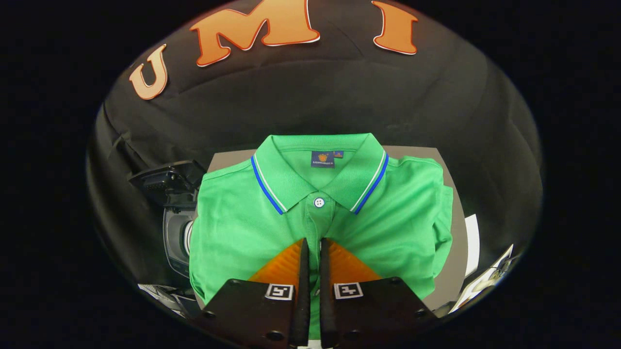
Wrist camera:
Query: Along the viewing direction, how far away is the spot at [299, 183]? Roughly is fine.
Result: ~17 cm
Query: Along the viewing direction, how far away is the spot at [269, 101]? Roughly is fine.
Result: ~48 cm
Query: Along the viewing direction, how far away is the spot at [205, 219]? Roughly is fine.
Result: ~15 cm
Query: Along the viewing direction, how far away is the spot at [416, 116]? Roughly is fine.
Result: ~54 cm
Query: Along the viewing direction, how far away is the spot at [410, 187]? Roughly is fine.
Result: ~15 cm
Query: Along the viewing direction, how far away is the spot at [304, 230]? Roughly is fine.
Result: ~14 cm
